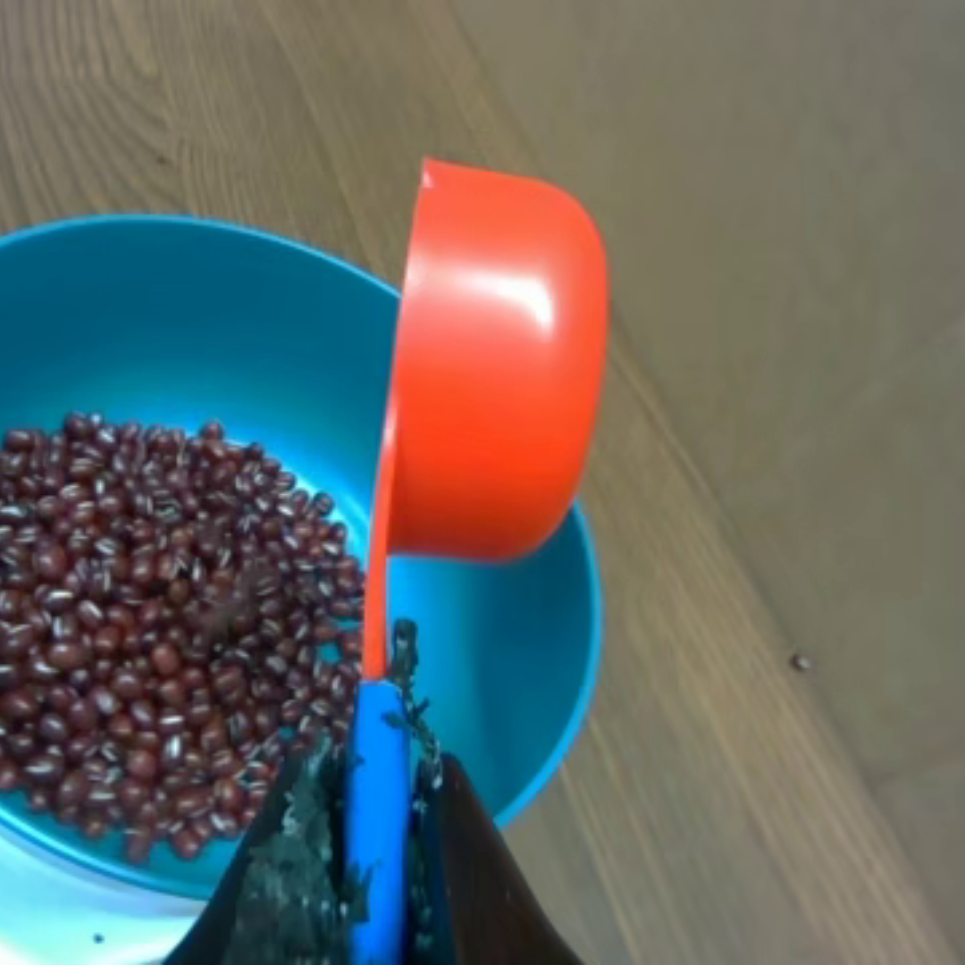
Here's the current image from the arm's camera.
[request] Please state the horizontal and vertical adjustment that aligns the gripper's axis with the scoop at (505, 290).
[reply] 0.014 metres right / 0.045 metres up
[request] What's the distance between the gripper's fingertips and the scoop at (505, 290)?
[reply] 0.065 metres
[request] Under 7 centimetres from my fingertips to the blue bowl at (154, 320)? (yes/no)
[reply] no
